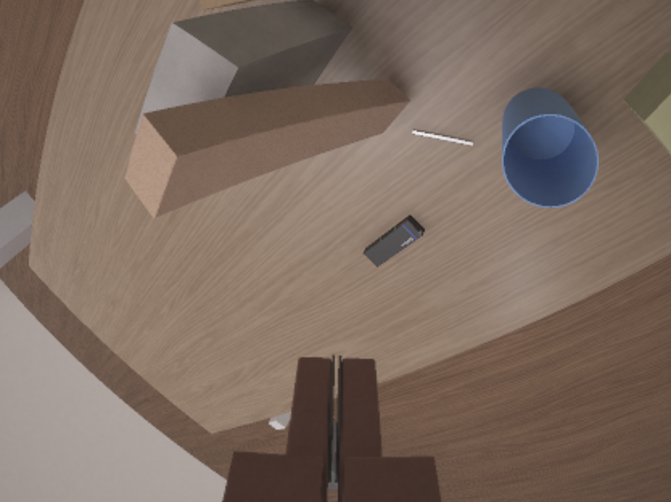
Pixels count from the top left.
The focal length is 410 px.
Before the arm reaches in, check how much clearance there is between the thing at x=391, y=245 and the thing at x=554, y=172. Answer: 0.120m
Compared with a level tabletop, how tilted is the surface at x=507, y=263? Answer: 0 deg
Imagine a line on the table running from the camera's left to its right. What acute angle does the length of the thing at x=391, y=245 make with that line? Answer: 50 deg
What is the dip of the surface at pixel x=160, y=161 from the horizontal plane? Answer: 16 deg
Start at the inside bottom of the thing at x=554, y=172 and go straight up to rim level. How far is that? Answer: 0.083m
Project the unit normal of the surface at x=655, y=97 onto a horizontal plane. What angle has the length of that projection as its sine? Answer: 89 deg
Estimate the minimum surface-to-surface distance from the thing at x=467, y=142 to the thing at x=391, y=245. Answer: 0.084m
